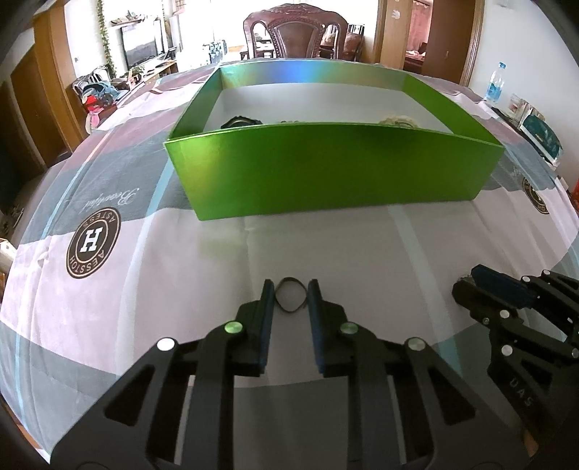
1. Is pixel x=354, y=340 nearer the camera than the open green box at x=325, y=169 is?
yes
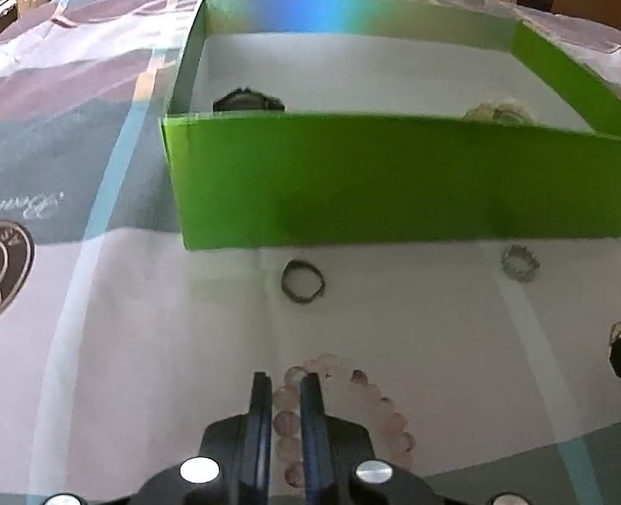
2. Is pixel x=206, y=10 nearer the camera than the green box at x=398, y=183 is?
no
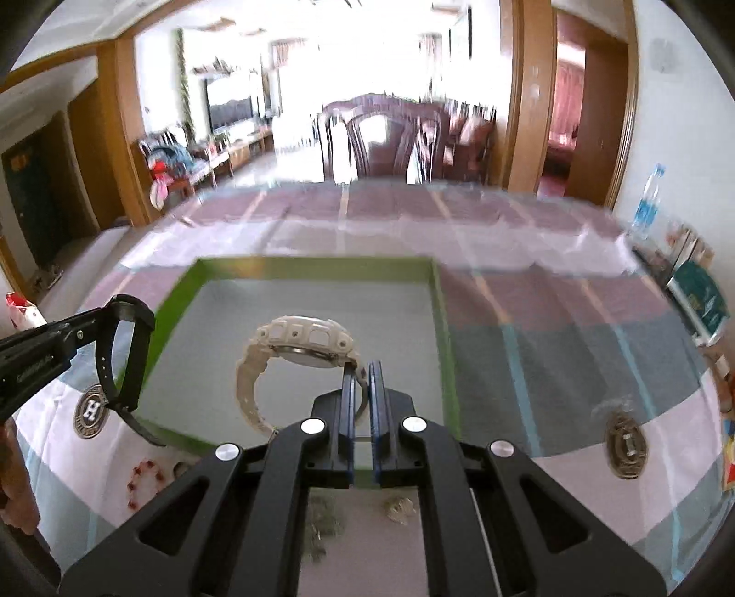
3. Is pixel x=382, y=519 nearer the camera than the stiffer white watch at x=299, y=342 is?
no
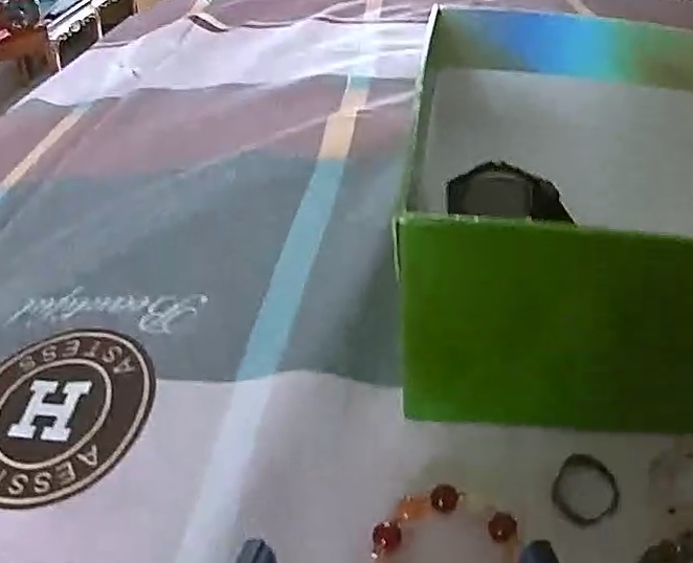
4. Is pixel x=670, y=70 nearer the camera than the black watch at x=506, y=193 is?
no
